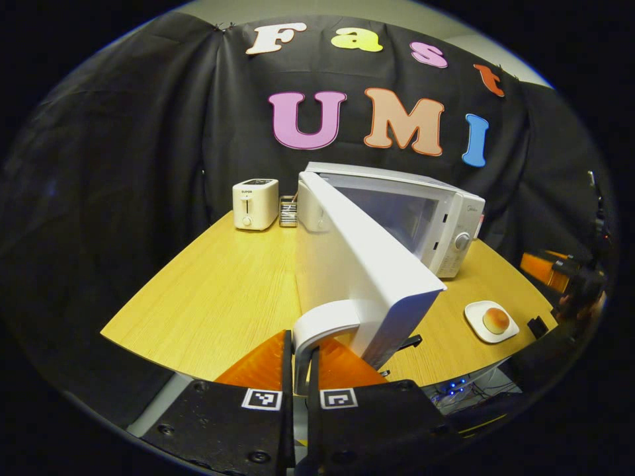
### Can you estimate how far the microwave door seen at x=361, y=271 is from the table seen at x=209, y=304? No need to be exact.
Approximately 30 cm.

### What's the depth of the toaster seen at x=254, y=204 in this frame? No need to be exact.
Approximately 56 cm.

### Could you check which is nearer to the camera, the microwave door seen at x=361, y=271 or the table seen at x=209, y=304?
The microwave door.

